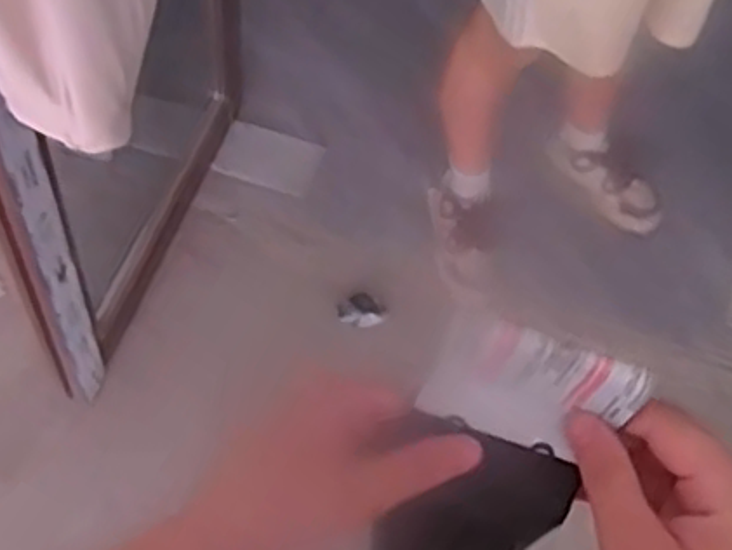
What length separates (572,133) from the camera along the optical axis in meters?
1.814

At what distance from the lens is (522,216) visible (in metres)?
1.805

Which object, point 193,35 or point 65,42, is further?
point 193,35

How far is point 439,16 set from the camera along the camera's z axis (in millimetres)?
2076

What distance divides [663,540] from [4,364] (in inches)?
58.18

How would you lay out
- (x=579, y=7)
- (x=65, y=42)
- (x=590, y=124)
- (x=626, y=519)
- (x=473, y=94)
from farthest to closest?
(x=590, y=124) > (x=473, y=94) > (x=579, y=7) > (x=65, y=42) > (x=626, y=519)

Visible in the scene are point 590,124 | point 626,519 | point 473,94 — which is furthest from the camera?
point 590,124

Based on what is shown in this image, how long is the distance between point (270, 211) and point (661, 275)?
750 mm

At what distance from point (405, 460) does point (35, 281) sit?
969 millimetres

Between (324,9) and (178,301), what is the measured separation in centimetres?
65.6

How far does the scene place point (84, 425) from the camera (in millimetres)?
1605

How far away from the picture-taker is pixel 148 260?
5.418 feet

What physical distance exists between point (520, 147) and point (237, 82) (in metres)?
0.525

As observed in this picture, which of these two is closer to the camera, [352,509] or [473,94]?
[352,509]

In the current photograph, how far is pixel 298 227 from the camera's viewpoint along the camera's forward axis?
1.859m

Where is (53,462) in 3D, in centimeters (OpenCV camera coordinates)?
(-50.9, 30.4, 159.4)

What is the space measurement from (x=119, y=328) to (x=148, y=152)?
13.36 inches

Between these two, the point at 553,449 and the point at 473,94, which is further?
the point at 473,94

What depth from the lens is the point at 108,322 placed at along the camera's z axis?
157.7cm

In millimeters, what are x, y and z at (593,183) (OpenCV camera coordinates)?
(424, -170, 1870)

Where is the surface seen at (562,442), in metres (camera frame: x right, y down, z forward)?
(0.074, 0.063, 0.378)

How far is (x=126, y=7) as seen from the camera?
0.790 meters

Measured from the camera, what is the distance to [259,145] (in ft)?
6.182
